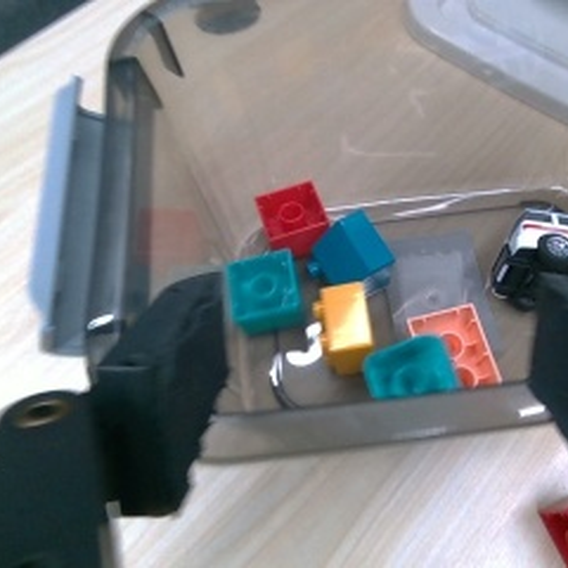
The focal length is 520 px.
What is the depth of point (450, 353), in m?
0.228
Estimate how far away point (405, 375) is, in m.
0.215
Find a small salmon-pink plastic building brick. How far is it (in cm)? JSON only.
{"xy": [453, 325], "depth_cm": 23.6}
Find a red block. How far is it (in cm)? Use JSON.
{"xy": [292, 211], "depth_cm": 26.5}
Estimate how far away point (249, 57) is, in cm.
34.5
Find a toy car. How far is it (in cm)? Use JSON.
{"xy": [559, 242], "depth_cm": 23.1}
